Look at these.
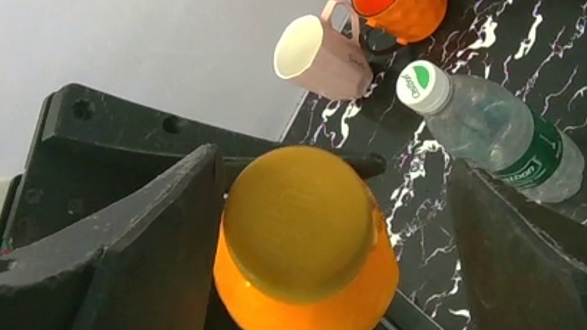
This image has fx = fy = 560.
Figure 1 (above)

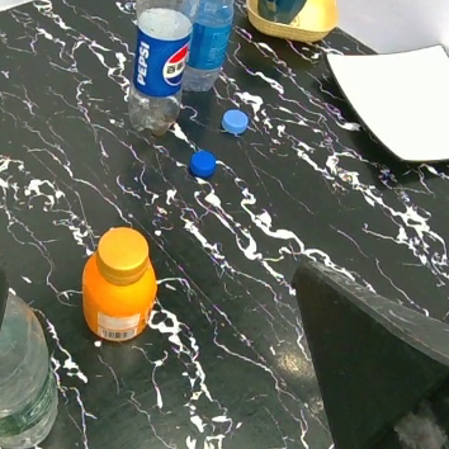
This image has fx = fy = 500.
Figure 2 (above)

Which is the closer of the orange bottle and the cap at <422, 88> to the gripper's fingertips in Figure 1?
The orange bottle.
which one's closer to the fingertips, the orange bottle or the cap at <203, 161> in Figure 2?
The orange bottle.
